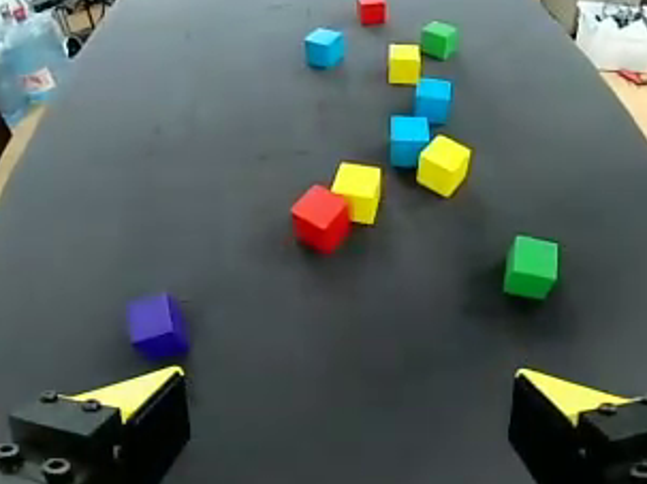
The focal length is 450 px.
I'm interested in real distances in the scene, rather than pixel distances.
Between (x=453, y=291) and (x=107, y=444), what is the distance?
258 mm

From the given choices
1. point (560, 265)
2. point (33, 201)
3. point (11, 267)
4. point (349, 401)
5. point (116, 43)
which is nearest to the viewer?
point (349, 401)

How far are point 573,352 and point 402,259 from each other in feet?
0.45

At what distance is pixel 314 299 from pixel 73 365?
0.18 meters

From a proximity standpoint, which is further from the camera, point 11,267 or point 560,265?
point 11,267

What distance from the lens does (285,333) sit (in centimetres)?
28.8

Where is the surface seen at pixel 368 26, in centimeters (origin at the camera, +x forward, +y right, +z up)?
(50.8, 5.3, 26.5)

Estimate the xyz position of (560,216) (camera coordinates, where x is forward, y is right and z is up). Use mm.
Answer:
(322, 188, 18)

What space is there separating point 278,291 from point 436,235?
121mm

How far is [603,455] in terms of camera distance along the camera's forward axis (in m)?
0.06

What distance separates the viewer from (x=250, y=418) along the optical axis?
25.6 cm

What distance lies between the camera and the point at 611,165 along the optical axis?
0.35 m

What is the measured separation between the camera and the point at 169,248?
13.18 inches

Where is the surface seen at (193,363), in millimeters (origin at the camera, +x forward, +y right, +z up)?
(279, -85, -80)

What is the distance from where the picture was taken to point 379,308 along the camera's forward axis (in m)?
0.29

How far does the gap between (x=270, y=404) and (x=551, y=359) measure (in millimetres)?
180

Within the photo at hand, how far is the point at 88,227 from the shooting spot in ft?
1.16

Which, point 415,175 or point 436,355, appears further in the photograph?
point 415,175

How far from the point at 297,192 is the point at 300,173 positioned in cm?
2.1

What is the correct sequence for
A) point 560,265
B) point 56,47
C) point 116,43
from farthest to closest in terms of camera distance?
point 56,47 → point 116,43 → point 560,265

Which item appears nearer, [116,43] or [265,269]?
[265,269]

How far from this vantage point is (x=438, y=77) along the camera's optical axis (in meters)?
0.44

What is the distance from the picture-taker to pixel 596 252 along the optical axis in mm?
300
